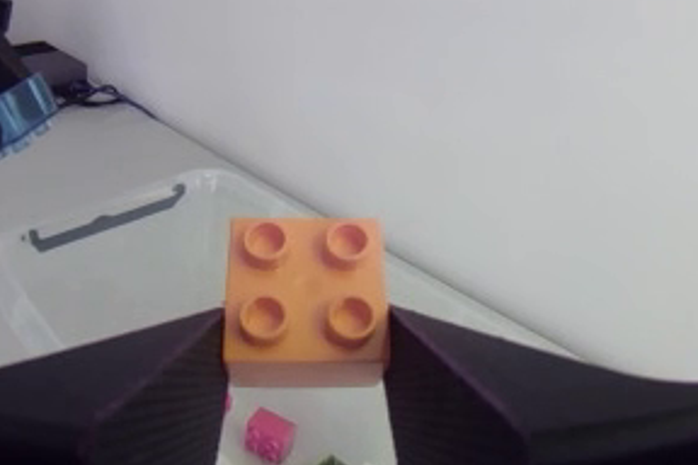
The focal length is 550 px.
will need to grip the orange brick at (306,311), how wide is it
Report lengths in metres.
0.030 m
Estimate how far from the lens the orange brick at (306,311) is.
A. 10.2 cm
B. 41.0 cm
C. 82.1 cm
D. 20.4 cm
A
